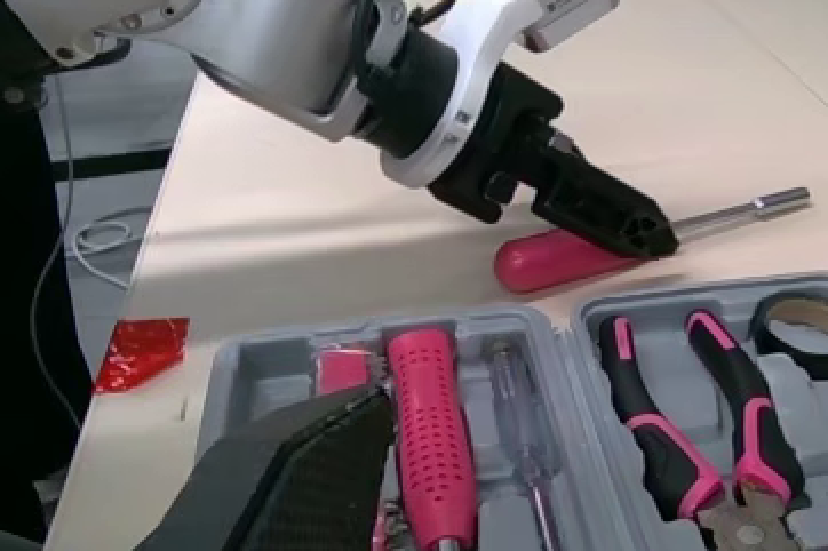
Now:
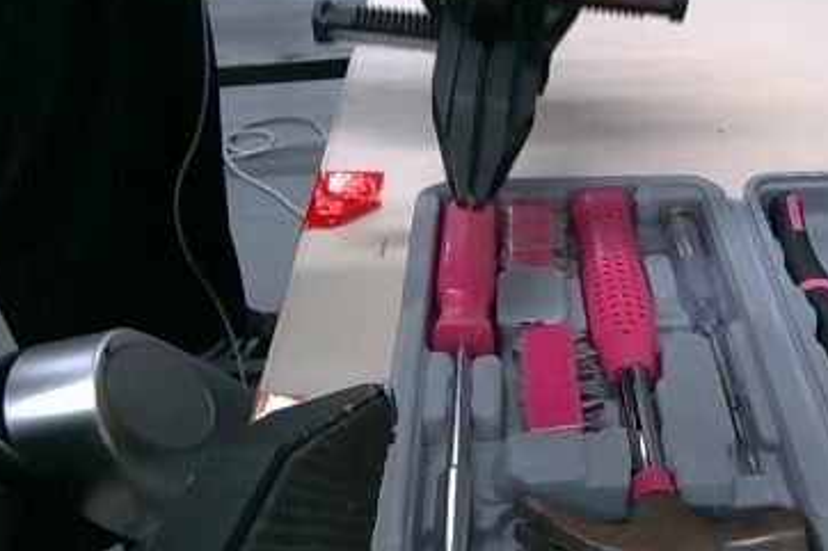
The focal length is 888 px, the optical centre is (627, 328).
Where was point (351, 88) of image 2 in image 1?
[157, 222]
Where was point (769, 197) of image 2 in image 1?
[598, 321]
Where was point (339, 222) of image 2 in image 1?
[134, 383]
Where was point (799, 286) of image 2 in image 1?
[627, 425]
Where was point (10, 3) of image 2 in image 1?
out of view
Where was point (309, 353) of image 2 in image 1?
out of view
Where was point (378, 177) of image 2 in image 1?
[182, 323]
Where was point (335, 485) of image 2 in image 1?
on the gripper
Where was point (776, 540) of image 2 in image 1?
out of view
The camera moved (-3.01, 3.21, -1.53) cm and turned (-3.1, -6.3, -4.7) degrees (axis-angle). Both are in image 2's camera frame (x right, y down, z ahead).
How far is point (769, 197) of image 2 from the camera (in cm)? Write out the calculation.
In image 1: (598, 321)
Lens distortion: small
With the camera's turn undone = (598, 321) rotated by (3.1, 6.3, 4.7) degrees = (698, 274)
Shift in y = 274 − 197 = 77 px
Pixels from centre = 274 − 328 = -54 px
Depth = (focal length × move down − pixels from centre × move ahead) / shift = (888 × 3.21 − (-54) × (-1.53)) / 77 = (2850.48 − 82.62) / 77 = 2767.86 / 77 = 35.9 cm
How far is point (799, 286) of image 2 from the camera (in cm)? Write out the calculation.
In image 1: (627, 425)
Lens distortion: small
With the camera's turn undone = (627, 425) rotated by (3.1, 6.3, 4.7) degrees = (719, 381)
Shift in y = 381 − 286 = 95 px
Pixels from centre = 381 − 328 = 53 px
Depth = (focal length × move down − pixels from centre × move ahead) / shift = (888 × 3.21 − 53 × (-1.53)) / 95 = (2850.48 − (-81.09)) / 95 = 2931.57 / 95 = 30.9 cm
